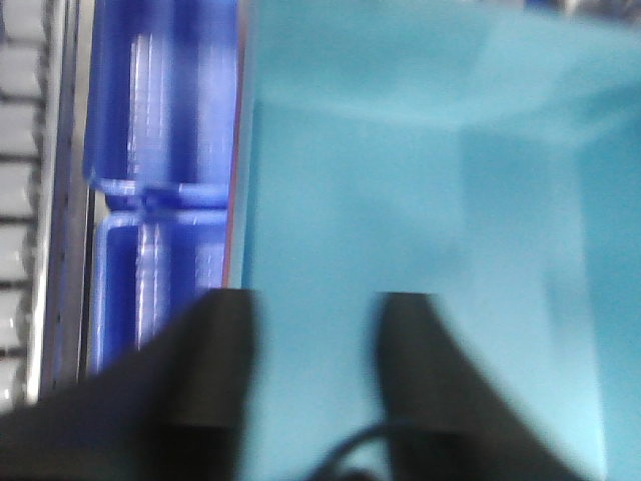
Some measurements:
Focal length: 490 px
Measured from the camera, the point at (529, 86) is 30.5 centimetres away.
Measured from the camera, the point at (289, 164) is 26.6 centimetres away.
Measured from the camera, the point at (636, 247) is 28.3 centimetres away.
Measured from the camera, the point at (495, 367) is 28.9 centimetres away.
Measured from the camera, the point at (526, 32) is 25.1 centimetres away.
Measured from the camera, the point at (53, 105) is 29.1 centimetres away.
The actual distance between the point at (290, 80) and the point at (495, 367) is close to 19.9 centimetres.
